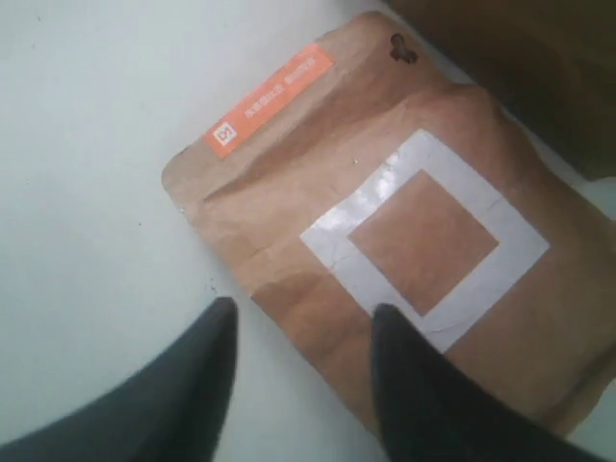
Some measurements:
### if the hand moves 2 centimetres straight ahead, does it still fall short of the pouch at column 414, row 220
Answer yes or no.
Yes

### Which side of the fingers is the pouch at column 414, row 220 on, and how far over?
4.1 centimetres to the right

